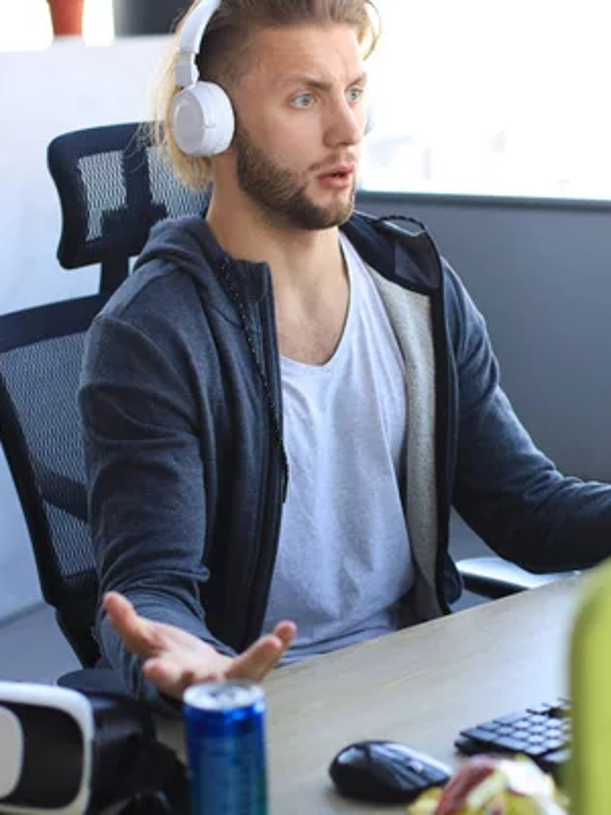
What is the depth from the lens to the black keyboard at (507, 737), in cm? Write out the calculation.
Edges: (459, 733), (569, 756)
Actual size across the line of sight ≈ 8.5 cm
Size in the image = √((569 − 459)² + (756 − 733)²) = 112 px
Focal length ≈ 1620 px
Depth = focal length × actual size / size in the image = 1620 × 8.5 / 112 = 122.9 cm
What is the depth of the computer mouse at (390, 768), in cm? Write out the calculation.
Edges: (330, 763), (448, 781)
Actual size across the line of sight ≈ 8.4 cm
Size in the image = √((448 − 330)² + (781 − 763)²) = 119 px
Depth = focal length × actual size / size in the image = 1620 × 8.4 / 119 = 114.4 cm
